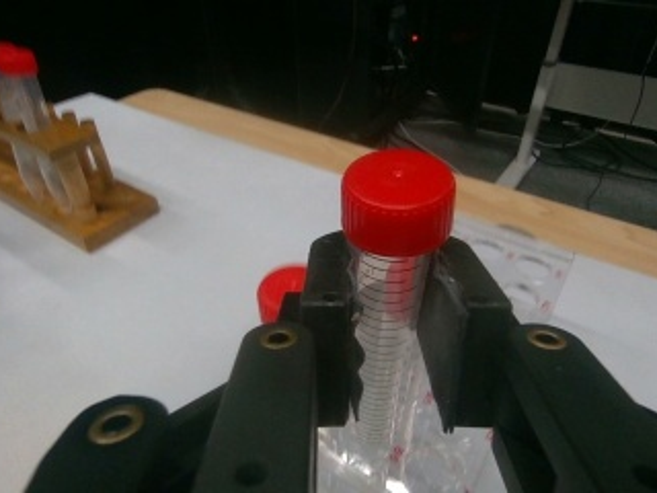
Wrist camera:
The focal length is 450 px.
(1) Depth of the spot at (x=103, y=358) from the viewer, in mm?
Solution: 264 mm.
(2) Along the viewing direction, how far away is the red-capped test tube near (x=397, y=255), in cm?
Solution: 7.1 cm.
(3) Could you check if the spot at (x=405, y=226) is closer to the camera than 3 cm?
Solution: No.
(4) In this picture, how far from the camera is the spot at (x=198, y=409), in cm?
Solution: 6.4 cm.
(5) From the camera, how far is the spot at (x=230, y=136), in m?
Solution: 0.533 m.
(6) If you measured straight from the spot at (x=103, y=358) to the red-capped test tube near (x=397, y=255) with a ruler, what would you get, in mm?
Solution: 248 mm.
